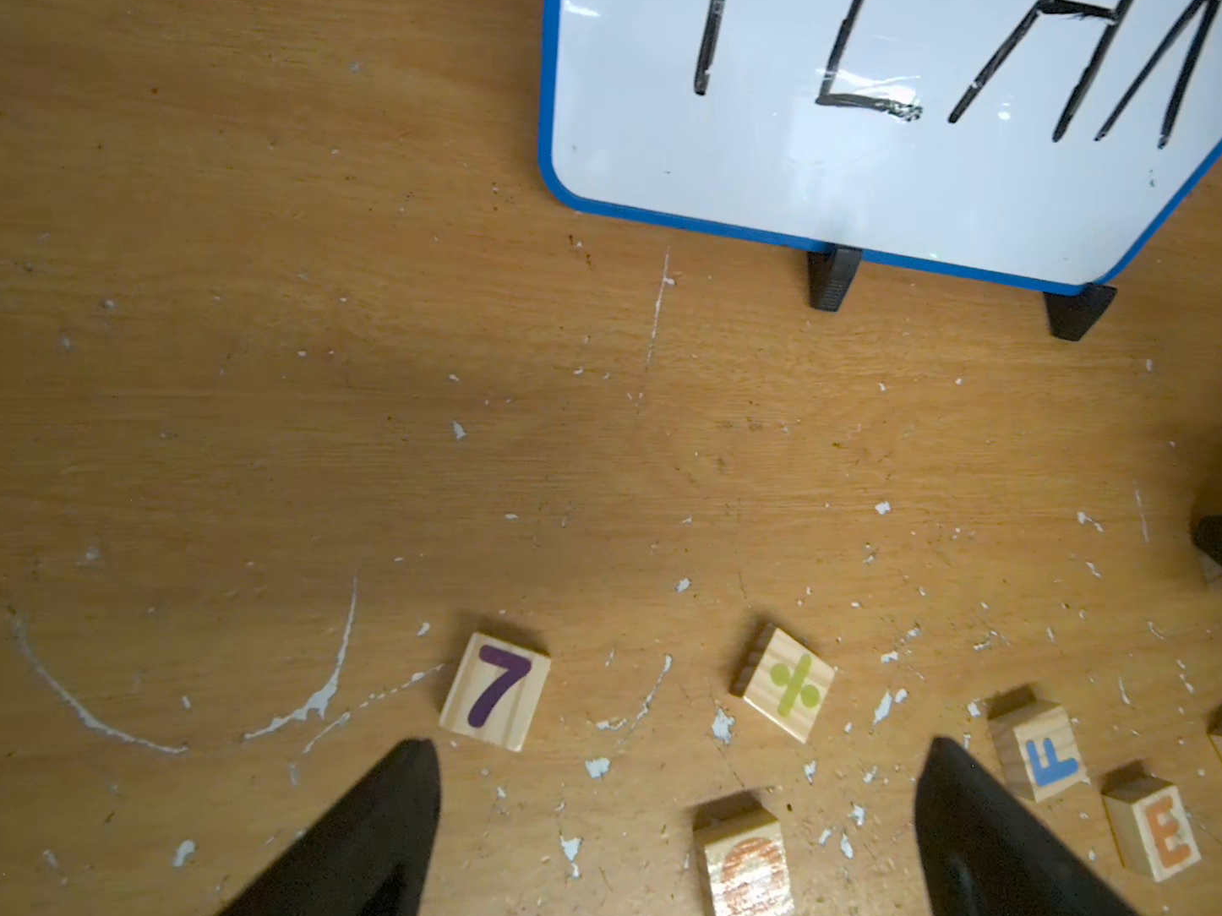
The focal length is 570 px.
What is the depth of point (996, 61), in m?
0.222
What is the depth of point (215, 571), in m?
0.193
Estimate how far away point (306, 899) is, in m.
0.063
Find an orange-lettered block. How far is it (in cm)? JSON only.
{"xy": [1149, 822], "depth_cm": 25.2}
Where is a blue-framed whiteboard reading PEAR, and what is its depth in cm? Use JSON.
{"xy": [963, 104], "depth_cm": 23.2}
